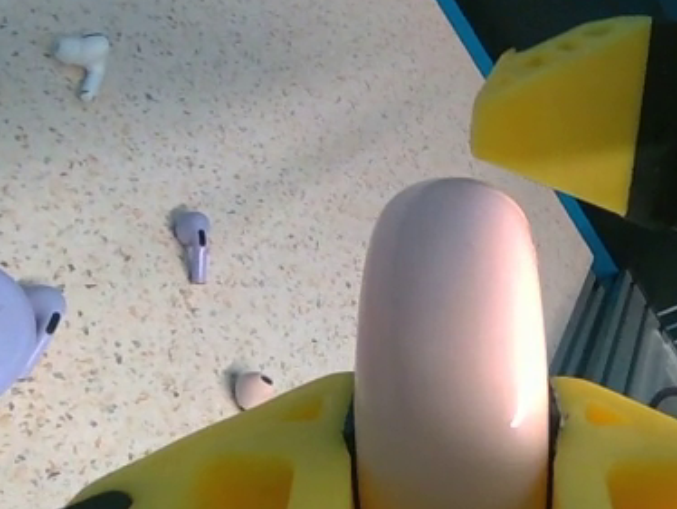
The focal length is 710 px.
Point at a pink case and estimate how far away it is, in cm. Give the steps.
Position in the image: (449, 343)
Endpoints: (353, 386), (549, 386)
Size in pixels = 549 - 353 = 196 px
Actual size: about 1.9 cm
Depth = focal length * actual size / size in pixels = 710 * 1.9 / 196 = 6.9 cm
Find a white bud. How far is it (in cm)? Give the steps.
Position in the image: (84, 57)
Endpoints: (81, 35), (81, 98)
Size in pixels = 98 - 35 = 63 px
Actual size: about 2.8 cm
Depth = focal length * actual size / size in pixels = 710 * 2.8 / 63 = 31.6 cm
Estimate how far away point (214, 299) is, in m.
0.316
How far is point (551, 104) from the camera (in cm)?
18.4
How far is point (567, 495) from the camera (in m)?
0.062
